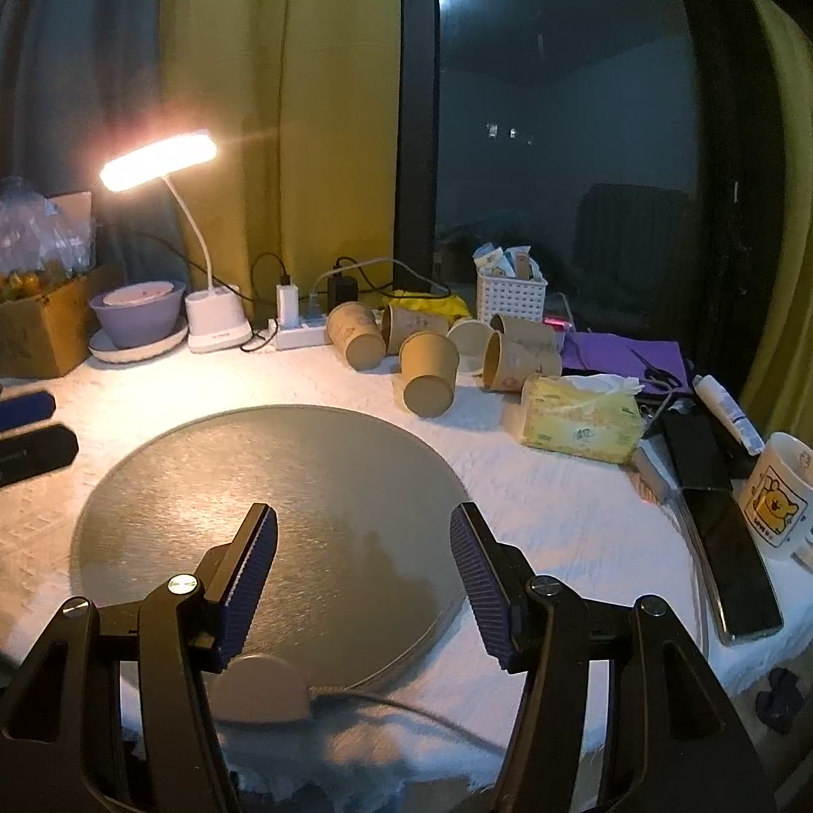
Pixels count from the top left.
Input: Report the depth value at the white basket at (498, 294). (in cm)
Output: 49.8 centimeters.
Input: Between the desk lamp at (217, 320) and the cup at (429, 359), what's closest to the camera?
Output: The cup.
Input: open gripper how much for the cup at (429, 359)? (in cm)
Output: 5.6 centimeters.
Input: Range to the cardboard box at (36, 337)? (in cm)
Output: 40.4 centimeters.
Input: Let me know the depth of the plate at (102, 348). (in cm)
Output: 49.6 centimeters.
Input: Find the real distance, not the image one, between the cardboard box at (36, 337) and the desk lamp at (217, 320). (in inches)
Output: 11.7 inches.
